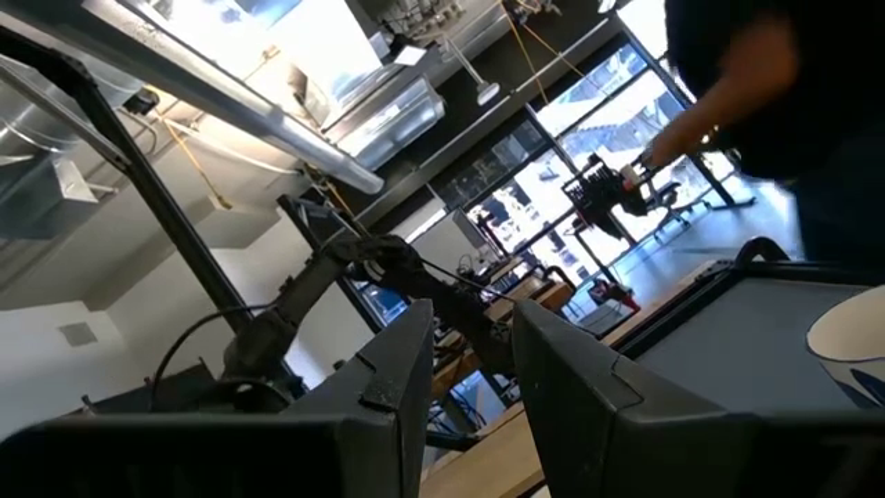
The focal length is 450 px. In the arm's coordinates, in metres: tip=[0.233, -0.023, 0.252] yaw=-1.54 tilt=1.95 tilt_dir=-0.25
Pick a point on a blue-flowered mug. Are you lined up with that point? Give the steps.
Blue-flowered mug: pixel (846, 334)
Going straight down, the gripper lands: below the image
Offset right in the image: about 0.183 m
Offset up in the image: about 0.163 m
Image right, in the arm's axes = (cos(yaw), sin(yaw)) = (cos(-1.54), sin(-1.54)) = (0.031, -1.000)
Image up, in the arm's axes = (-sin(yaw), cos(yaw)) = (1.000, 0.031)
Move = offset right * image right + offset up * image up = 0.183 * (0.031, -1.000) + 0.163 * (1.000, 0.031) = (0.169, -0.178) m
New position = tip + move = (0.233, -0.023) + (0.169, -0.178) = (0.402, -0.201) m
Distance to move = sqrt(0.169^2 + (-0.178)^2) = 0.245 m
Lined up (within 0.02 m)? 0.245 >= 0.02, so no
